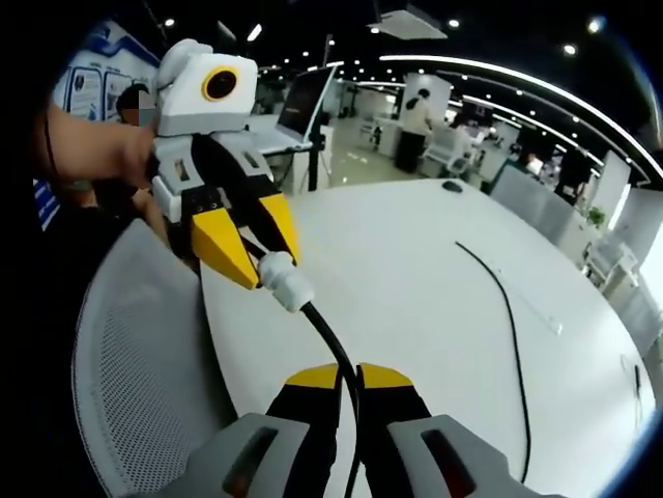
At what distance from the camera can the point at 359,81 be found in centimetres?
468.2

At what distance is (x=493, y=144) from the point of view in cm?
394.6

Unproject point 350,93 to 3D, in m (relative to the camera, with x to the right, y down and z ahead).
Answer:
(0.241, -4.408, 4.687)

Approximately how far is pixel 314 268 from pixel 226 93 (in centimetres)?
31.8

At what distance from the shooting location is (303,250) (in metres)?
0.429

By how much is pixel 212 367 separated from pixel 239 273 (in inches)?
9.14

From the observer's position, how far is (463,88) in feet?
13.236

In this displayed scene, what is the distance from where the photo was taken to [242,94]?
0.414 ft

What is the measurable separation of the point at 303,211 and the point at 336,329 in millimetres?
339

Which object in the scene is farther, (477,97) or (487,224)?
(477,97)

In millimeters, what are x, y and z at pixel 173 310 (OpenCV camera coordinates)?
(-244, 76, 243)

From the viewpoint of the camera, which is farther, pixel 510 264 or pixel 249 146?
pixel 510 264

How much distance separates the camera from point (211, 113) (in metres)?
0.116

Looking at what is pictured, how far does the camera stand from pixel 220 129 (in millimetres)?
134

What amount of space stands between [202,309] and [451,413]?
408 mm

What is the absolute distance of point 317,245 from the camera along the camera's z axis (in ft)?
1.461

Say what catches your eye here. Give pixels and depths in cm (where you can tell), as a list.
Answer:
- gland (286, 282): 10.7 cm
- cable (328, 337)

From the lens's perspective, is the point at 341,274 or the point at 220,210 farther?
the point at 341,274
